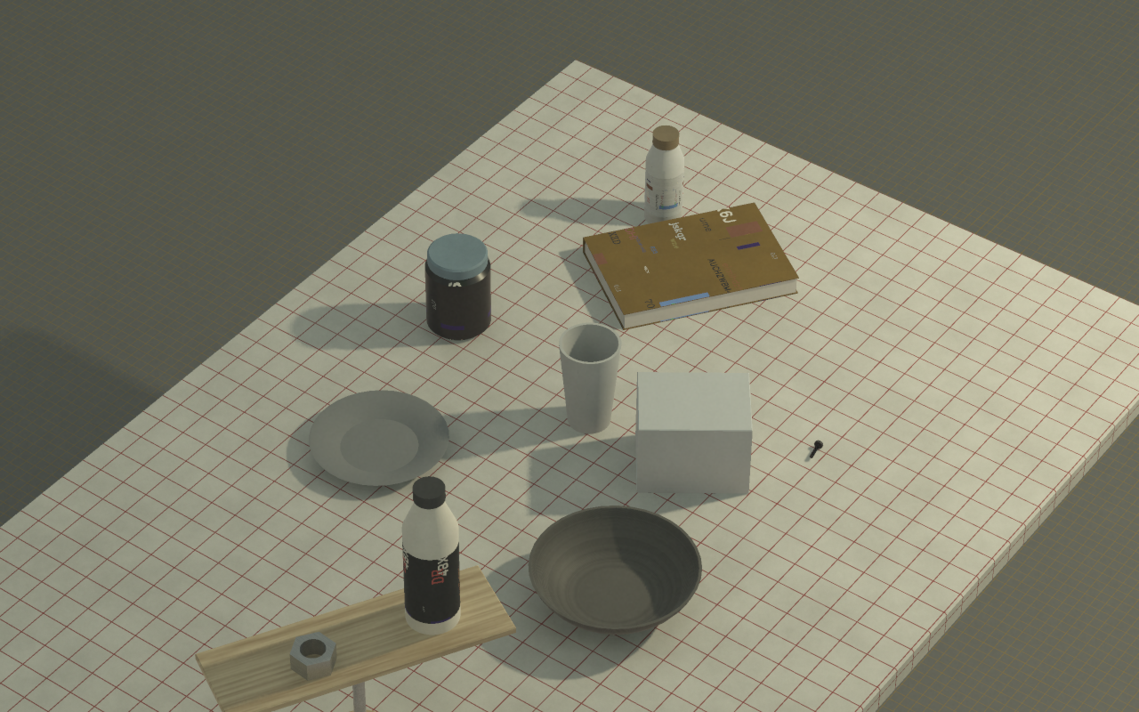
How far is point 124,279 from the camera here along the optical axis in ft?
15.278

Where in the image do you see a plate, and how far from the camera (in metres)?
(378, 438), 3.442 metres

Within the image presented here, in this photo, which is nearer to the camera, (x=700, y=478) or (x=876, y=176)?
(x=700, y=478)

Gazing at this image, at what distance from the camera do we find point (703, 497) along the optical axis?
3383mm

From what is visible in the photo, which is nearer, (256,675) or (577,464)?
(256,675)

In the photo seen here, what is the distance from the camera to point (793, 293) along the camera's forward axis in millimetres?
3629

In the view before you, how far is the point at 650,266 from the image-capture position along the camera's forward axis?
362.8cm

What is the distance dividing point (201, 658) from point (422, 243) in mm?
807

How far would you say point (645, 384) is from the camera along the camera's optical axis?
337.9cm

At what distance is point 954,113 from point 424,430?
5.749 ft

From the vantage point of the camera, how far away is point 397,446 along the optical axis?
343.3 centimetres

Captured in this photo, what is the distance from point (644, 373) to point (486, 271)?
241 mm

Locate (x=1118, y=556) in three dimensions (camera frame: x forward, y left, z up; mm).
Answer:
(4249, -720, -263)

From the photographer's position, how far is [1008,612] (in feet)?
13.684

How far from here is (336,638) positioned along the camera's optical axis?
119.69 inches

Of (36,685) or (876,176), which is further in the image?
(876,176)

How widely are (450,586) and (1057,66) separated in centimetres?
232.2

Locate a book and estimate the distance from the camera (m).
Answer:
[690, 265], 3.630 m

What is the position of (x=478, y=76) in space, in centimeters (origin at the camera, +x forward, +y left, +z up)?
(502.8, 14.1, 43.3)
